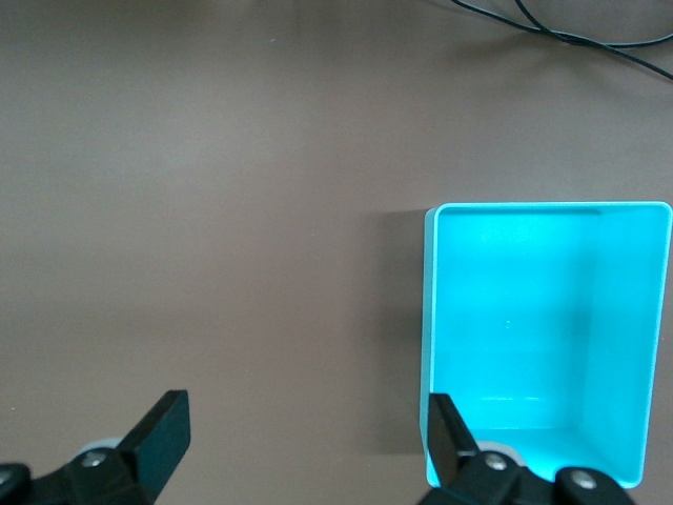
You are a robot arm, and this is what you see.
**Along the viewing direction, how far away is point (612, 319)? [cm] Roughly is fine. Just the number.**
49

**Which is farther out, point (290, 435) or point (537, 38)?**
point (290, 435)

**Give me the depth of point (513, 150). [cm] Roughly is fine. Just the number.**
50

**How far is point (372, 281) from point (290, 435)? [cm] Roughly is fine. Just the number.**
24

**What's the depth to point (2, 169)? [cm] Roughly is fine. Just the number.**
51

**What's the range from the camera to point (372, 281)? [cm] Roughly is fine. Just the number.**
52

